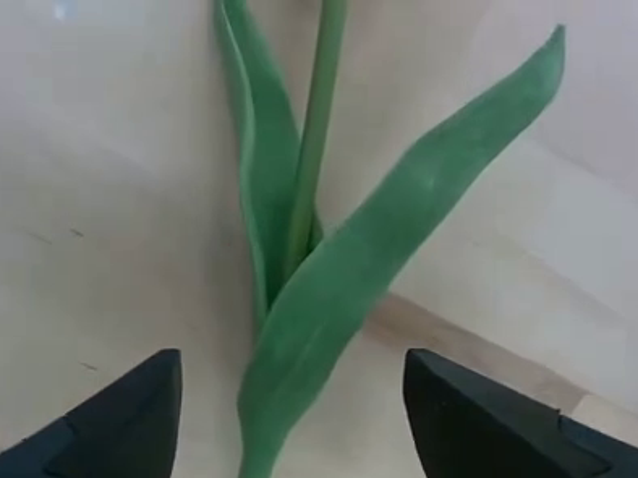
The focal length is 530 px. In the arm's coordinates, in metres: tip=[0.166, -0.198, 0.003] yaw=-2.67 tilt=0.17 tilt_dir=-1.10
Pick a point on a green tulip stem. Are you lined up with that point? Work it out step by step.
Green tulip stem: pixel (310, 179)
Where the gripper would land: (305, 377)
Error right in the picture ≈ 0.000 m
Error up in the picture ≈ 0.040 m
Picture right, in the arm's axes = (cos(yaw), sin(yaw)) = (cos(-2.67), sin(-2.67)) = (-0.891, -0.454)
Picture up, in the arm's axes = (-sin(yaw), cos(yaw)) = (0.454, -0.891)
Move = error right * picture right + error up * picture up = 0.000 * (-0.891, -0.454) + 0.040 * (0.454, -0.891) = (0.018, -0.036) m
New position = tip + move = (0.166, -0.198) + (0.018, -0.036) = (0.184, -0.234) m
Distance to move = sqrt(0.018^2 + (-0.036)^2) = 0.040 m
Lined up (within 0.02 m)? 0.040 >= 0.02, so no
